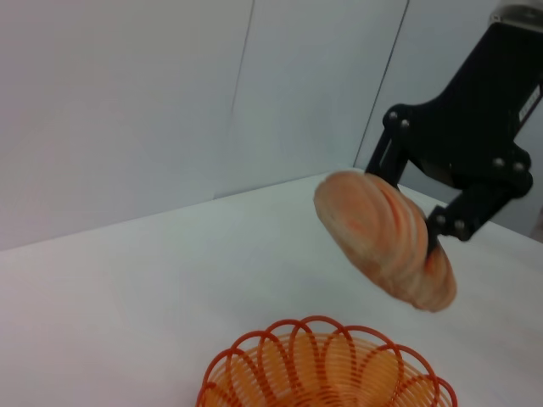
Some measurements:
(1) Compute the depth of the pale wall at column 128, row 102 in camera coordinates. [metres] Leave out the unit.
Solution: 0.475
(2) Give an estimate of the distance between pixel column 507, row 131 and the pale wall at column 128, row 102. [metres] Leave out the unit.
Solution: 0.327
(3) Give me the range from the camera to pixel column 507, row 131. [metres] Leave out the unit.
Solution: 0.275
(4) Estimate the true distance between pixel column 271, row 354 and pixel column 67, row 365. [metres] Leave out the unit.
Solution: 0.133
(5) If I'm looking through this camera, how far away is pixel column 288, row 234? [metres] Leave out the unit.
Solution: 0.609
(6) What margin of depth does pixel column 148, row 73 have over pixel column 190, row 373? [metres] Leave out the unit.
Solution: 0.120
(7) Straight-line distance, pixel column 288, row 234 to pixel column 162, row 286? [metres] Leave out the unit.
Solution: 0.202
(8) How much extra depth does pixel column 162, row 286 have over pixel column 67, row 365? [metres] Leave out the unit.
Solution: 0.109
